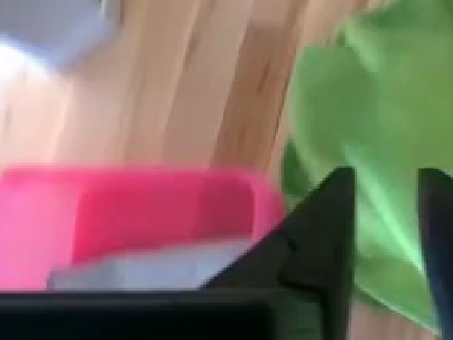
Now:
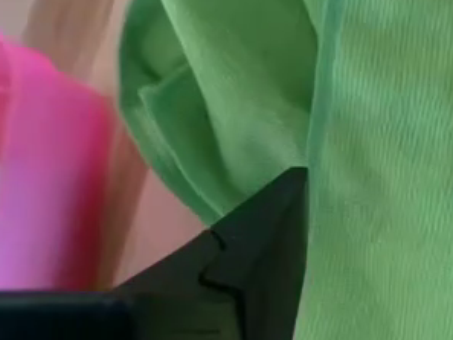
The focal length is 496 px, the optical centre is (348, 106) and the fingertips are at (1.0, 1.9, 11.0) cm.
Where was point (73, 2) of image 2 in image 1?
[249, 124]
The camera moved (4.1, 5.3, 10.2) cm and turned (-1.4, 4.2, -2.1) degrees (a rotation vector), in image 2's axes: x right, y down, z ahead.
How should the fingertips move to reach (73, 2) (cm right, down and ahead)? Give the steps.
Match in image 1: (249, 124)
Lens distortion: small
Without the rotation = (249, 124) rotated by (1.4, -4.2, 2.1) degrees = (210, 108)
Disparity in x = 210 - 73 = 137 px
Pixels from centre = 210 - 348 = -138 px
Depth = (focal length * move right - pixels from centre * move ahead) / disparity = (496 * 4.1 - (-138) * 10.2) / 137 = (2033.6 - (-1407.6)) / 137 = 3441.2 / 137 = 25.1 cm
Right of the camera ~ -14.1 cm
Down from the camera ~ -5.3 cm
From the fingertips = (right, down, depth) - fingertips = (-14.1, -5.3, 25.1) - (1.0, 1.9, 11.0) = (-15.1, -7.2, 14.1) cm
If I closed now, would that point be between the fingertips? no
